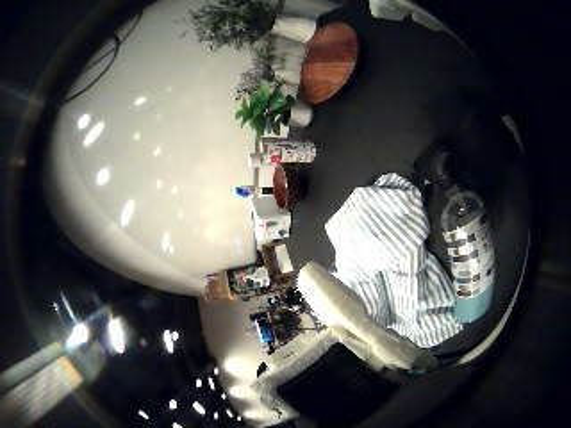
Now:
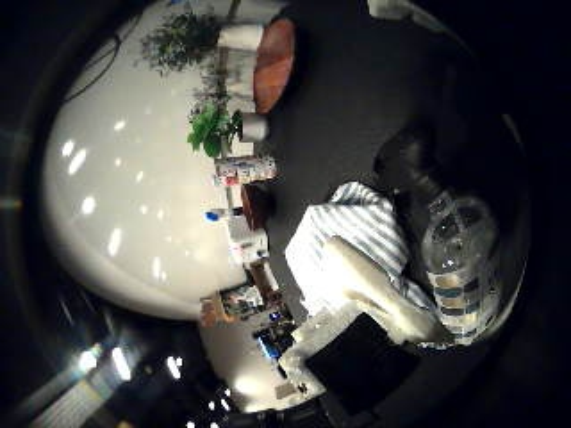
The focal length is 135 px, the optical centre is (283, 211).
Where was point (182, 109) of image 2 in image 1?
[225, 86]
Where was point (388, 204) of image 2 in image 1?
[418, 192]
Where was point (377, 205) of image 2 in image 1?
[411, 191]
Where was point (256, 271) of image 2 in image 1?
[268, 253]
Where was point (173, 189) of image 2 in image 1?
[203, 163]
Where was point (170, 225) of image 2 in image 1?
[193, 198]
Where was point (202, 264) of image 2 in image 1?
[216, 241]
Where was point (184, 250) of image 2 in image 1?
[198, 225]
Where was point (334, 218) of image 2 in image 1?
[381, 196]
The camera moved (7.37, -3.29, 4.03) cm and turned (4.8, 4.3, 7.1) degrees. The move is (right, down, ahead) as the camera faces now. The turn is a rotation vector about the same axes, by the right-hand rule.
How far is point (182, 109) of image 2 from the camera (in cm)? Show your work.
In image 1: (225, 86)
Lens distortion: too large to triangulate
Estimated depth ≈ 36.3 cm
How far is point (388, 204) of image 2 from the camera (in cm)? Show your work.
In image 1: (418, 192)
Lens distortion: too large to triangulate
Estimated depth ≈ 12.4 cm
